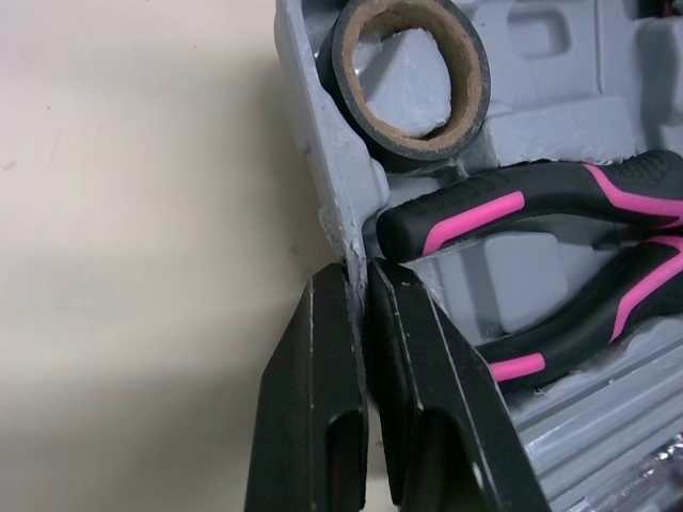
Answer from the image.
what is distance between the point at [116, 156] and the point at [445, 90]
Use m. 0.088
I want to know how far the black tape roll at pixel [352, 96] is from the point at [548, 288]. Use m. 0.078
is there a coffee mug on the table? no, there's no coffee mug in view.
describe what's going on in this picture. a black gripper is closed around or lined up with the edge of a grey molded plastic tool case on a pale surface. inside the case there's a roll of black tape and a tool with black and pink handles. the left side of the surface is mostly empty.
Which is closer to where the photo was taken from, the black tape roll at pixel [352, 96] or the point at [583, 68]? black tape roll at pixel [352, 96]
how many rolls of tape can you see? just one
